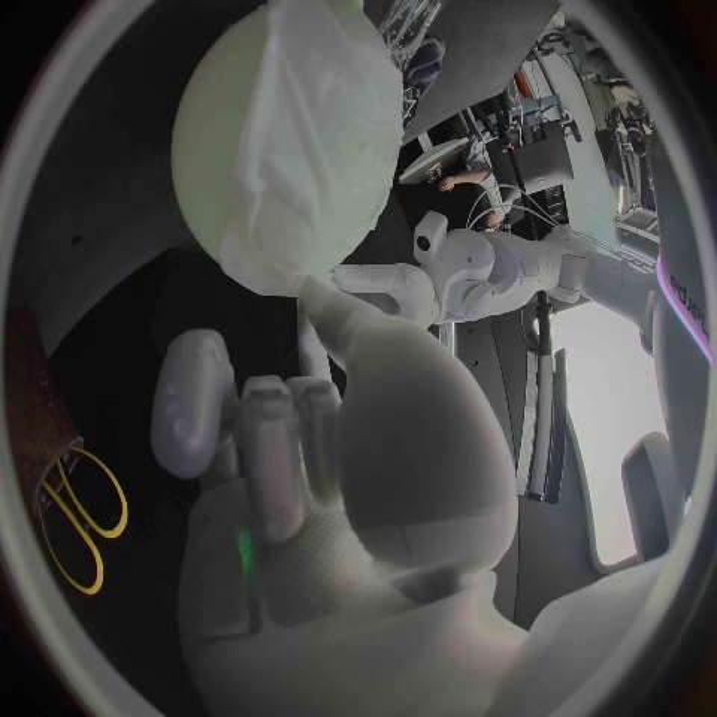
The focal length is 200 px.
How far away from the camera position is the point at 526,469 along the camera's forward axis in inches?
15.97

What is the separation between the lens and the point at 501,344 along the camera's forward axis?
180.1 cm

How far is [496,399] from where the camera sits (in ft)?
4.891

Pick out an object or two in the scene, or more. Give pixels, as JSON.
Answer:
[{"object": "scissors", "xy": [82, 523]}, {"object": "masked balloon", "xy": [275, 142]}]
